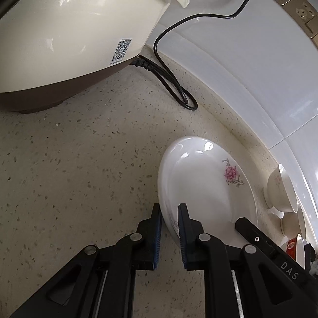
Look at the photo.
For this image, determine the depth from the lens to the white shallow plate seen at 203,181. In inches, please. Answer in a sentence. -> The white shallow plate seen at 203,181 lies at roughly 6.1 inches from the camera.
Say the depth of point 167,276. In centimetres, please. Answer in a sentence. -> The range from the camera to point 167,276 is 9.7 centimetres.
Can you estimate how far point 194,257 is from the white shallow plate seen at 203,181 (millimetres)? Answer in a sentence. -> The segment joining the white shallow plate seen at 203,181 and point 194,257 has a length of 103 millimetres.
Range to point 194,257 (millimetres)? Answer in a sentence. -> Point 194,257 sits 59 millimetres from the camera.
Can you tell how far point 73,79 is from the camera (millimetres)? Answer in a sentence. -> Measured from the camera, point 73,79 is 102 millimetres away.
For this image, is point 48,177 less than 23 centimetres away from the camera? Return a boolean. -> True
